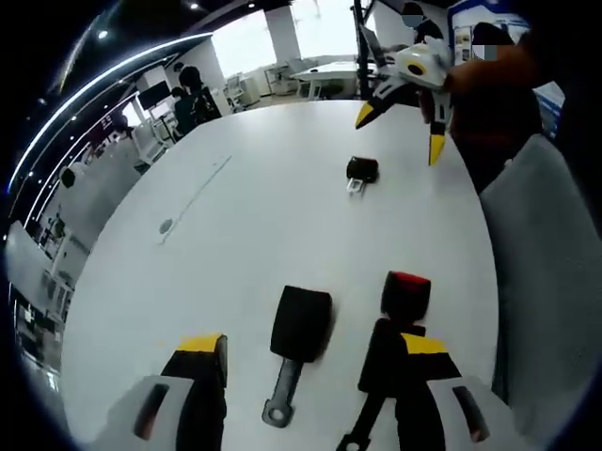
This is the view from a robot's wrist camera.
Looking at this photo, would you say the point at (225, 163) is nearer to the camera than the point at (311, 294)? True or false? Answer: false
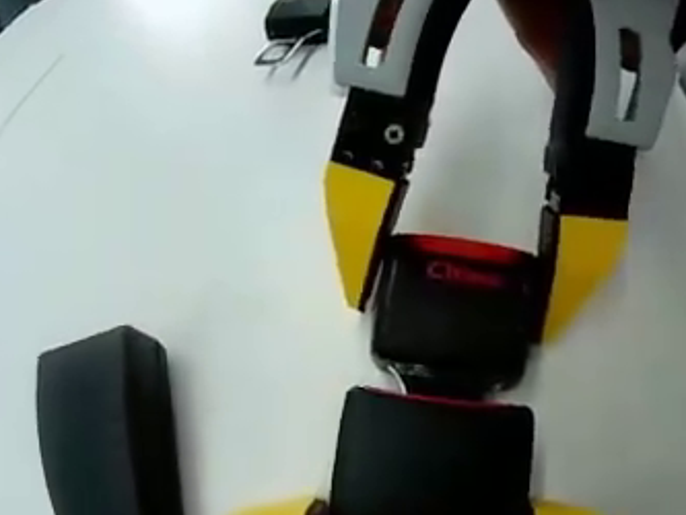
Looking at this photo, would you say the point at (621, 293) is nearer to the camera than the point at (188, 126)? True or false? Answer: true
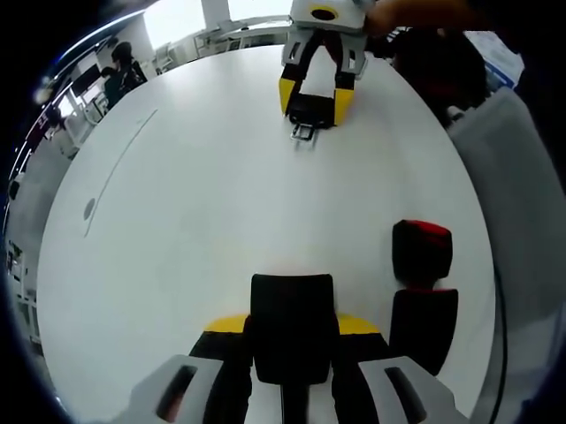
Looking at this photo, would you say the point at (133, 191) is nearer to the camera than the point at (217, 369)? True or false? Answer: false
